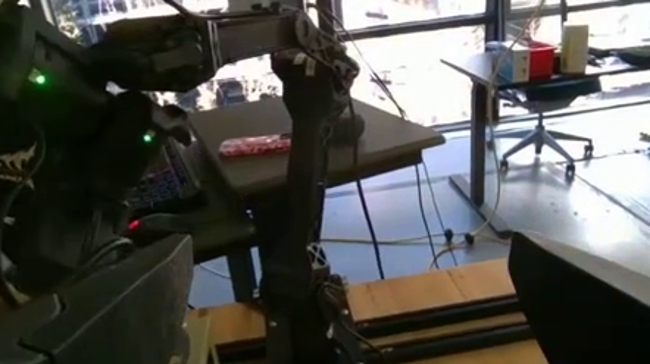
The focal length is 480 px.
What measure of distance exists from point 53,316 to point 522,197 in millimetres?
3041

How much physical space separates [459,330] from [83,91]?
565 mm

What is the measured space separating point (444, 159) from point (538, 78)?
52.07 inches

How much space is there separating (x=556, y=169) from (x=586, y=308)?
3385 mm

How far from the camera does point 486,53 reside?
8.556 ft

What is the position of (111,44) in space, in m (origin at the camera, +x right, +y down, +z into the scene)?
(-0.149, -0.096, 0.324)

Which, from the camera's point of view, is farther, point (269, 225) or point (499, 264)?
point (269, 225)

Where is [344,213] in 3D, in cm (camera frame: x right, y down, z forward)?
(11.6, 18.5, 283.6)

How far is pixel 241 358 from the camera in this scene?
0.650 meters

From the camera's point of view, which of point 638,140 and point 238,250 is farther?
point 638,140

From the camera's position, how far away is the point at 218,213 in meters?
0.929

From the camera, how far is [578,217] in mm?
2579

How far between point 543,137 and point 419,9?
129.6 cm

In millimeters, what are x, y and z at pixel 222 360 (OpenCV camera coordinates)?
(-139, 242, 649)

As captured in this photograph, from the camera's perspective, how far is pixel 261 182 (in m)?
0.865

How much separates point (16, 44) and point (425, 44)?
363.9 cm

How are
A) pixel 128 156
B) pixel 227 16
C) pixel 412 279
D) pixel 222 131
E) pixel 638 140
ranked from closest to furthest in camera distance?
pixel 128 156, pixel 227 16, pixel 412 279, pixel 222 131, pixel 638 140

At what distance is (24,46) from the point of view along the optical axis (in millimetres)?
257

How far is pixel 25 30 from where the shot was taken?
26.3cm

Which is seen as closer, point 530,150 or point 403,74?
point 530,150

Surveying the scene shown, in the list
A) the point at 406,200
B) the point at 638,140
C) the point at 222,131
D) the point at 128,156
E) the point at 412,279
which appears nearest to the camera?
the point at 128,156

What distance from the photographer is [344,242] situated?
2.538 metres

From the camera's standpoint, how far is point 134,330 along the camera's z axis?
0.078 metres
